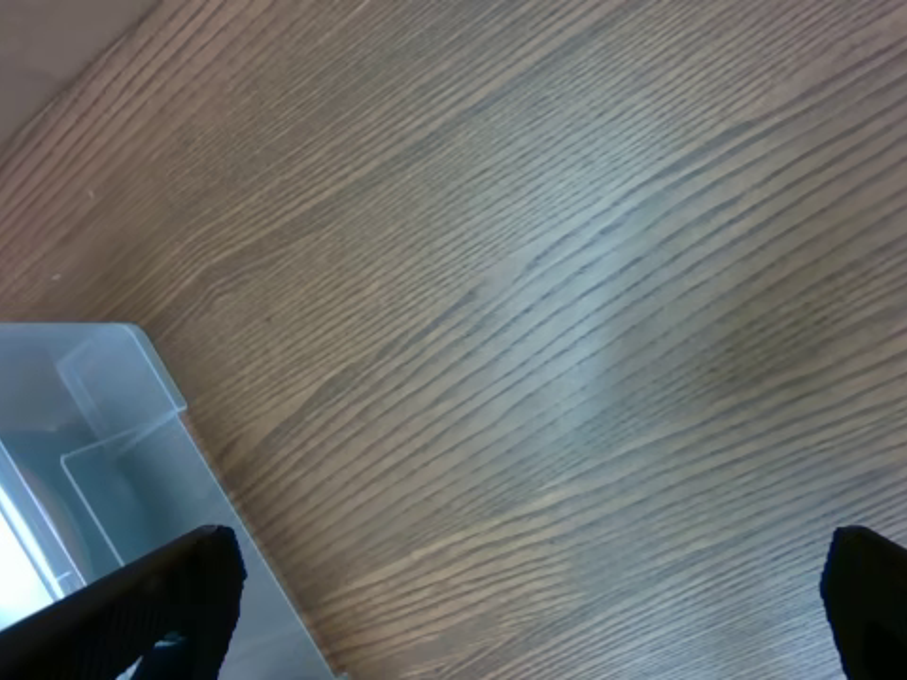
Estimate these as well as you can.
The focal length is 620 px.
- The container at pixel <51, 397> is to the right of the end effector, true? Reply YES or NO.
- NO
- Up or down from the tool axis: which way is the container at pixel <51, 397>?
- down
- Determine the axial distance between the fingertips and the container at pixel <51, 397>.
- approx. 223 mm
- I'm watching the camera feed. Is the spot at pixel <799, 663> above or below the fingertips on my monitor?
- below
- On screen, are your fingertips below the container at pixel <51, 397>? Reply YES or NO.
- YES
